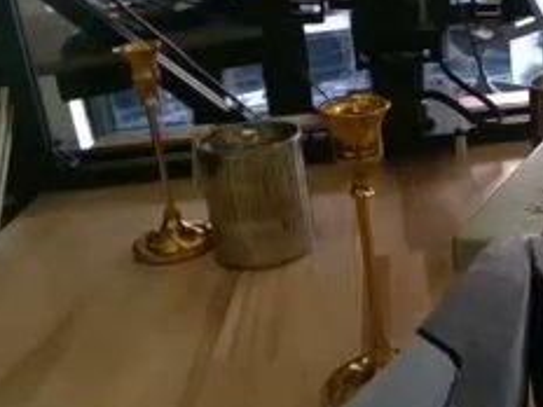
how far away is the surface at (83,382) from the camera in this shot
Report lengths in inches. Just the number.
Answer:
19.1
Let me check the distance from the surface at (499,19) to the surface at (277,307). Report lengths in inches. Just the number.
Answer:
11.0
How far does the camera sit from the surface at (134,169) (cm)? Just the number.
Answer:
81.6
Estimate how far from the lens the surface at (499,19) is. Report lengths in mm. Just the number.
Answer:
575
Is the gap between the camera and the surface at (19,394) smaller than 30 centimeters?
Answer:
Nope.
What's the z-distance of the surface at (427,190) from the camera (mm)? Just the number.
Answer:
664
